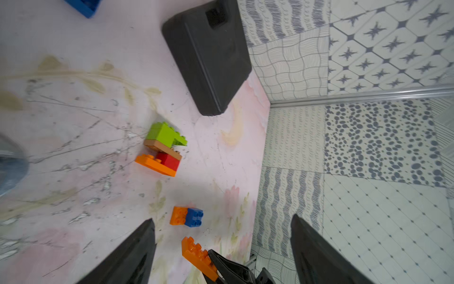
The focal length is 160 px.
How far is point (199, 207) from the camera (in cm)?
39.2
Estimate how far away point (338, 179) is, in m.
0.671
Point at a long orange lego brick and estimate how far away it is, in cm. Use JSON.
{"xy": [197, 256], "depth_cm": 22.6}
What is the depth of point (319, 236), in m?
0.076
